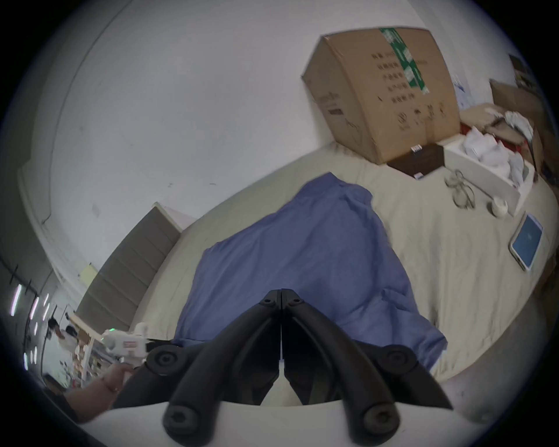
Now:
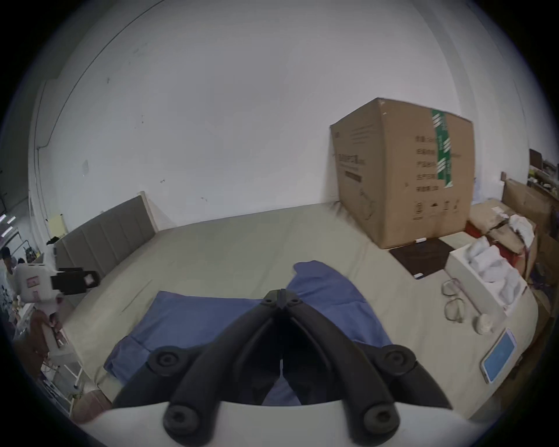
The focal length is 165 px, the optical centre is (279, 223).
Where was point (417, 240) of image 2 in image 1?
[413, 149]
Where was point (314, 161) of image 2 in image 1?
[297, 113]
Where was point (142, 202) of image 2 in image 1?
[159, 211]
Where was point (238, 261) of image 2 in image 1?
[257, 217]
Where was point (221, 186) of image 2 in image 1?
[223, 166]
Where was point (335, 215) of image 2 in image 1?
[334, 153]
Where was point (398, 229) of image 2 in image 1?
[389, 142]
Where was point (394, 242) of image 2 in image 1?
[389, 156]
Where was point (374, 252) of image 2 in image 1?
[373, 169]
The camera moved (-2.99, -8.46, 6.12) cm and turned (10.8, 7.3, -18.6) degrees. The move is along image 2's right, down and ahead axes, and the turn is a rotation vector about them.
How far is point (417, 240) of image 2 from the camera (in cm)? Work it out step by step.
Same point in image 1: (413, 149)
Lens distortion: too large to triangulate
Estimated depth ~ 47.7 cm
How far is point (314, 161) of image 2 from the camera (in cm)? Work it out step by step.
Same point in image 1: (297, 113)
Lens distortion: too large to triangulate
Estimated depth ~ 98.5 cm
